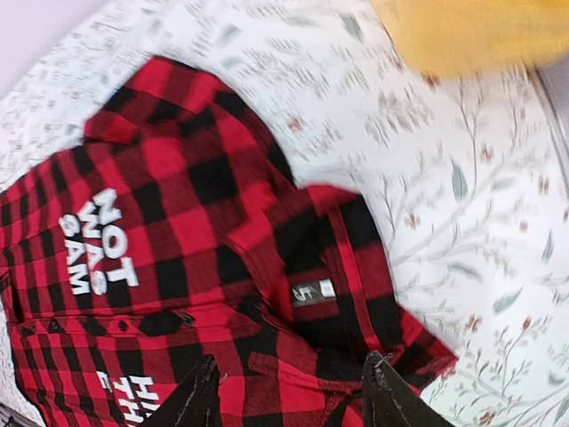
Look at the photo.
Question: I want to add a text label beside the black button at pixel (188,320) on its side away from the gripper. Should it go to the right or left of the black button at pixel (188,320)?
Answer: left

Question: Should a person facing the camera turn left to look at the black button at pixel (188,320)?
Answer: no

